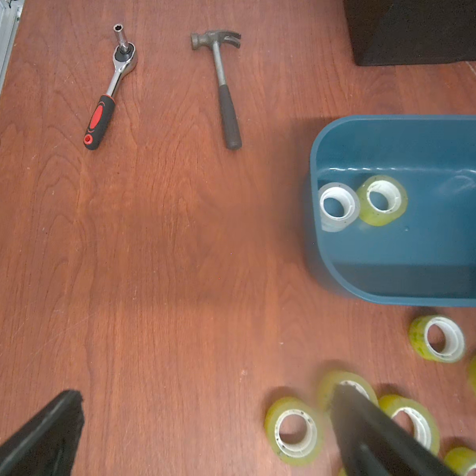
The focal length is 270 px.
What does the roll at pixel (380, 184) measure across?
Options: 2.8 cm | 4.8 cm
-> 4.8 cm
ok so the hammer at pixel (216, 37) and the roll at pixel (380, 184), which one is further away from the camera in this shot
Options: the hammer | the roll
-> the hammer
